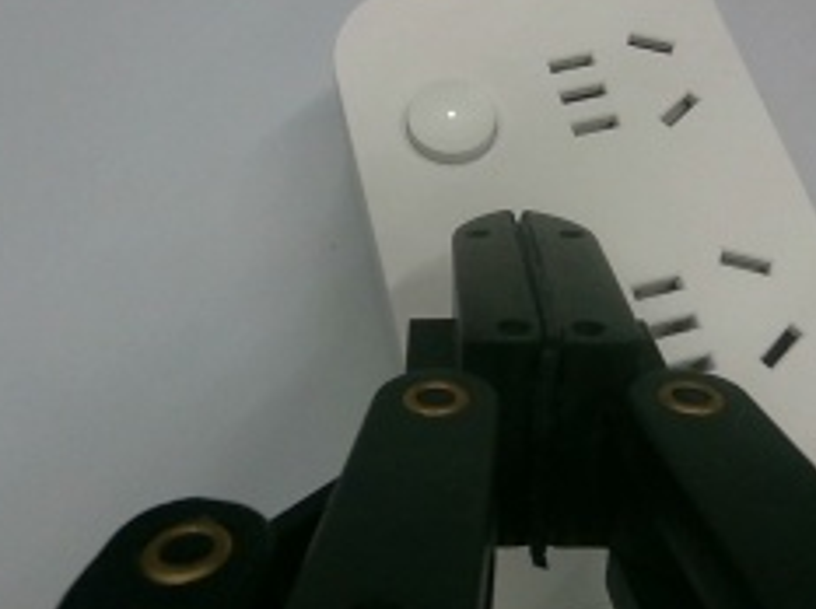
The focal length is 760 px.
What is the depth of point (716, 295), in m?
0.115
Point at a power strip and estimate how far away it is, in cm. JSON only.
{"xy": [551, 96], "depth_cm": 12.8}
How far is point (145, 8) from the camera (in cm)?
17.4
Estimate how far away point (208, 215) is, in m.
0.153
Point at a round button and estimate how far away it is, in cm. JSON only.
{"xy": [453, 113], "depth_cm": 12.5}
